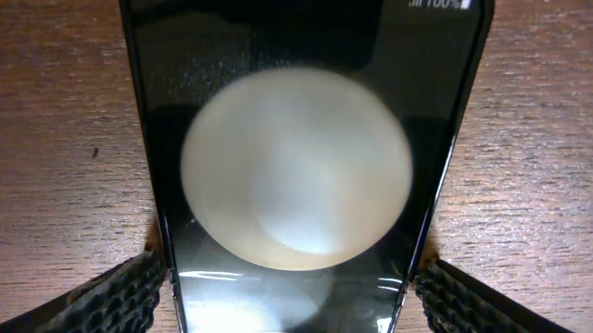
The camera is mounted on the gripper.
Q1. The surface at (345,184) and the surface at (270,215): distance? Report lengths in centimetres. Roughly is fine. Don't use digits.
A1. Two centimetres

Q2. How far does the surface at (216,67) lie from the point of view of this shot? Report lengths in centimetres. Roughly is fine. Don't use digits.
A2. Seven centimetres

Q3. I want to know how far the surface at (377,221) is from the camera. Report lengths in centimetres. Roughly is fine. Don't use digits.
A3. Eight centimetres

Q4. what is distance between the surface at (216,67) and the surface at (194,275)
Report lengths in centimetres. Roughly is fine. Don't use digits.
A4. Six centimetres

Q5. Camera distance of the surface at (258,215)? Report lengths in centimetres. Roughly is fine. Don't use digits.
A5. Eight centimetres

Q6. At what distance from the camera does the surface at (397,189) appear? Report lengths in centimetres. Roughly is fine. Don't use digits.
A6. Eight centimetres

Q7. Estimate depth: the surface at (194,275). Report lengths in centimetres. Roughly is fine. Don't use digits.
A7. Ten centimetres

